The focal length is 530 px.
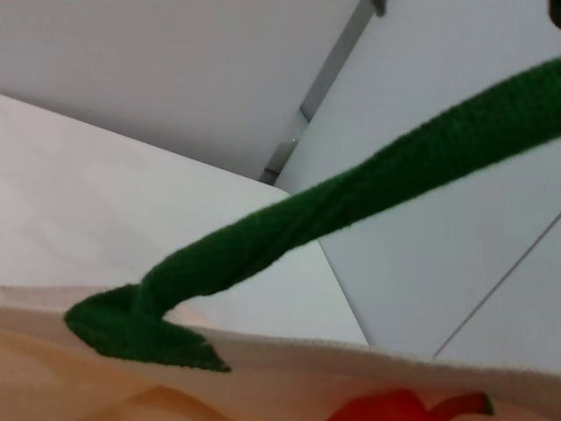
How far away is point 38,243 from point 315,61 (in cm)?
44.9

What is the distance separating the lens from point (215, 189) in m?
0.632

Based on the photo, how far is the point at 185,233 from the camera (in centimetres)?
52.8

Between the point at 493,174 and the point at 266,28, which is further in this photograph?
the point at 266,28

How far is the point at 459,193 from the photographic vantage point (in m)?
0.484

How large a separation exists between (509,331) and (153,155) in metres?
0.425

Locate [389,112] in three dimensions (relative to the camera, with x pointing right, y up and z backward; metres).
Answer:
(0.119, 0.114, -0.613)

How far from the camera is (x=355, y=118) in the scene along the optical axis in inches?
26.50

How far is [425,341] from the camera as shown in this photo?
0.474 m

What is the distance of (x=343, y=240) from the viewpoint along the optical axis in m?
0.627

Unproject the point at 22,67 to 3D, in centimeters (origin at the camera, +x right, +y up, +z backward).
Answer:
(-29.0, 15.9, -58.9)

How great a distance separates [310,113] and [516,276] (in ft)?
1.434

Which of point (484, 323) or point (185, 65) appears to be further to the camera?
point (185, 65)

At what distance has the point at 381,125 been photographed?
2.030ft

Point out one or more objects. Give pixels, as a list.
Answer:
- orange (400, 409)
- green strap (351, 220)

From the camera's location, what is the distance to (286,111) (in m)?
0.756

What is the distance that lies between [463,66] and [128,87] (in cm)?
38.5

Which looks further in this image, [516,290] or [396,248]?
[396,248]
